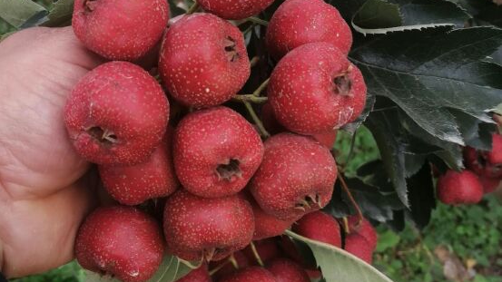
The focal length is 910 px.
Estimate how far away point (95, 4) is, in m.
0.273
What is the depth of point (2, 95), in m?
0.310
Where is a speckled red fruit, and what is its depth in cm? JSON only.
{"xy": [116, 114], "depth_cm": 25.9}
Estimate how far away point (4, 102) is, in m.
0.309
